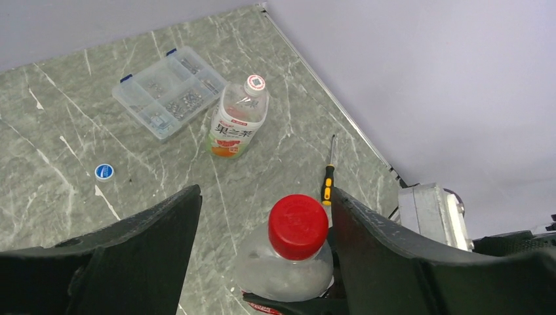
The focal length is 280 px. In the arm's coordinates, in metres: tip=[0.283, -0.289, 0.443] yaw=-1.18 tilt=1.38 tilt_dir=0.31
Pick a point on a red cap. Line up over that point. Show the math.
Red cap: at (297, 219)
Going straight down, the gripper lands at: (180, 270)
Error right in the image ~ 0.018 m
Error up in the image ~ -0.013 m, after correcting for the viewing angle (in raw pixels, the point is above the landing spot)
Image right, in the arm's axes = (cos(yaw), sin(yaw)) = (cos(-1.18), sin(-1.18)) = (0.381, -0.925)
Image up, in the arm's axes = (-sin(yaw), cos(yaw)) = (0.925, 0.381)
Move = error right * image right + error up * image up = 0.018 * (0.381, -0.925) + (-0.013) * (0.925, 0.381) = (-0.005, -0.022) m
Goal = tip + move = (0.283, -0.289) + (-0.005, -0.022) = (0.278, -0.311) m
Distance to move = sqrt((-0.005)**2 + (-0.022)**2) = 0.023 m
Already lined up (within 0.02 m)? 0.023 >= 0.02, so no
